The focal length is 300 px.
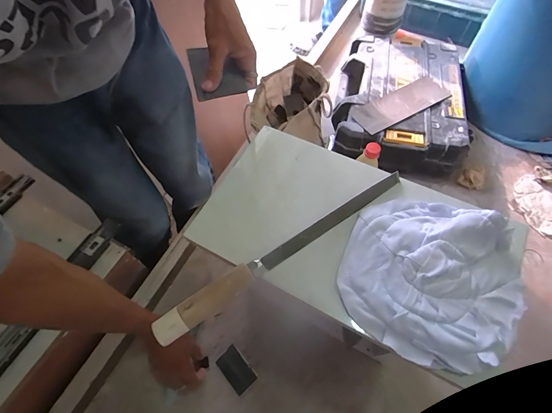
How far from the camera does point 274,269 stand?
0.329 meters

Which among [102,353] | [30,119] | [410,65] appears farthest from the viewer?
[410,65]

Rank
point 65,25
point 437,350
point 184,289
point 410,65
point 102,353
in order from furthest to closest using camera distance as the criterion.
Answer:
1. point 410,65
2. point 184,289
3. point 102,353
4. point 65,25
5. point 437,350

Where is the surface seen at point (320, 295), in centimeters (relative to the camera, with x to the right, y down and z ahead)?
(4.7, 9.3, 31.3)

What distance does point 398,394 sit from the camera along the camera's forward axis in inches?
21.56

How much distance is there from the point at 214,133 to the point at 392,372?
0.902m

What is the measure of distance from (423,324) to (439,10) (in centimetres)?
118.4

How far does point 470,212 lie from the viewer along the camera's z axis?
0.319 m

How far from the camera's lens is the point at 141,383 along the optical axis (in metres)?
0.576

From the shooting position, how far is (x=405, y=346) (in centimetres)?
28.0

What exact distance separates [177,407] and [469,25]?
139.1 centimetres

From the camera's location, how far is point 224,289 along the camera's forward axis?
0.634 m

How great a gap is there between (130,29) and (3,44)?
244 mm

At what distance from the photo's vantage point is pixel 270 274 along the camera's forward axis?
324 millimetres

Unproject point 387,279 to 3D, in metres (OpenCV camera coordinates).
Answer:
(0.115, 0.076, 0.309)

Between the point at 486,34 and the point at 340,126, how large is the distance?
574mm

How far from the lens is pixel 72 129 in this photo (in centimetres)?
44.6

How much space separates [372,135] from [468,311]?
501mm

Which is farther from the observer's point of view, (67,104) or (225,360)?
(225,360)

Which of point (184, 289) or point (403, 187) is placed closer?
point (403, 187)

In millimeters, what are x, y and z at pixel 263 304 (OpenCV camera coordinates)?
(-26, 201, 610)

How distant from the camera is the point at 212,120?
106.1 cm

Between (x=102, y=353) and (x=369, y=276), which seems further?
(x=102, y=353)
